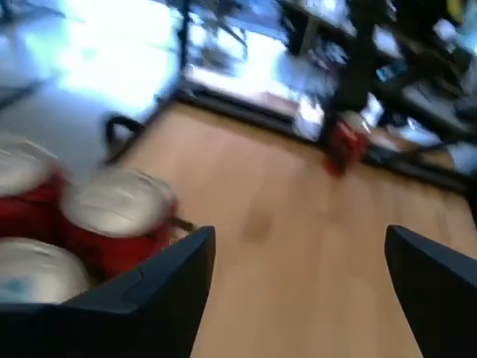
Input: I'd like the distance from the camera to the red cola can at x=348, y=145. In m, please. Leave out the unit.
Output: 0.628
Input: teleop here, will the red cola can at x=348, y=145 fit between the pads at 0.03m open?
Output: no
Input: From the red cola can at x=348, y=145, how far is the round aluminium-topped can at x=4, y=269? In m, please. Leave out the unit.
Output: 0.569
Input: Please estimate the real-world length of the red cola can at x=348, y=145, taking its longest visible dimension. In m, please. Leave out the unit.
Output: 0.135
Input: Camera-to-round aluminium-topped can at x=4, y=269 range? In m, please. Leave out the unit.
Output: 0.140
